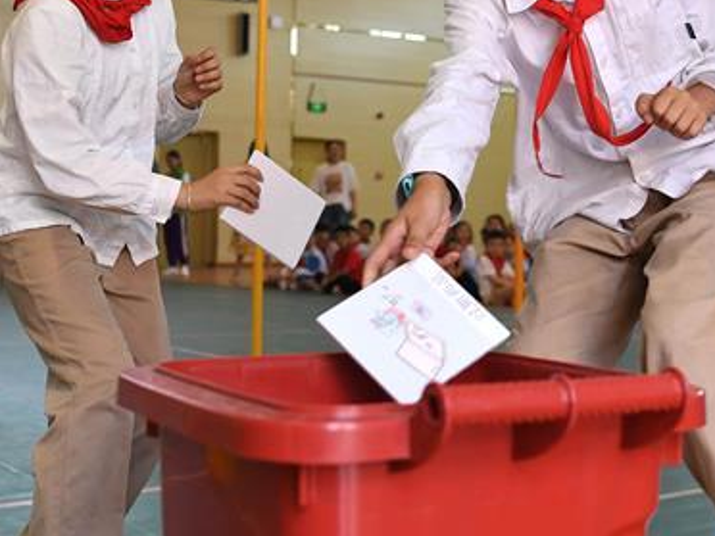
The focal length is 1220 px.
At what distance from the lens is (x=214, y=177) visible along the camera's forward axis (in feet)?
5.69

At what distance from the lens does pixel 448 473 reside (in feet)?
3.03

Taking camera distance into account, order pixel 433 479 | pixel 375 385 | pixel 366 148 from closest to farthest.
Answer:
1. pixel 433 479
2. pixel 375 385
3. pixel 366 148

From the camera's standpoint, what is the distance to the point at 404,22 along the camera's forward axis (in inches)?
601

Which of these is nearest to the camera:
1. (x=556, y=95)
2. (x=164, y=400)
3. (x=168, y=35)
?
(x=164, y=400)

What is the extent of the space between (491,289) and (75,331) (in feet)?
28.0

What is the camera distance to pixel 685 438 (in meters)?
1.42

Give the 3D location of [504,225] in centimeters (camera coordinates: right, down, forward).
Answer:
(139, -40, 1151)

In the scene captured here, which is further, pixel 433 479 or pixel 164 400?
pixel 164 400

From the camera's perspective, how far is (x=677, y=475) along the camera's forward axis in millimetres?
3346

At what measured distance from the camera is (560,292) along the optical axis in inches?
61.9

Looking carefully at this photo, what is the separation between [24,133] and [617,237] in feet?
2.78

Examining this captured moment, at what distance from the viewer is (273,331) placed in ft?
23.9

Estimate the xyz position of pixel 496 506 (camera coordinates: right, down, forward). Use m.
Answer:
(0.11, 0.18, 0.95)

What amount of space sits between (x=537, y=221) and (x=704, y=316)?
335 mm

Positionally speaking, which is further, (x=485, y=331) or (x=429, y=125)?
(x=429, y=125)

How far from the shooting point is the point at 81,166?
178 cm

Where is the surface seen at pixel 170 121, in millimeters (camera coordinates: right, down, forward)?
(-307, -245, 2110)

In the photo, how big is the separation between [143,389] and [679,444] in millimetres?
481

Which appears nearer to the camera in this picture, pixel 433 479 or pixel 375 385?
pixel 433 479

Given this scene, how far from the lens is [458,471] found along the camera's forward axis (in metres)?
0.93

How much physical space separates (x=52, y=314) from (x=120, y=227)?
0.18 metres

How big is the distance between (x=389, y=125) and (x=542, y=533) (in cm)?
1444
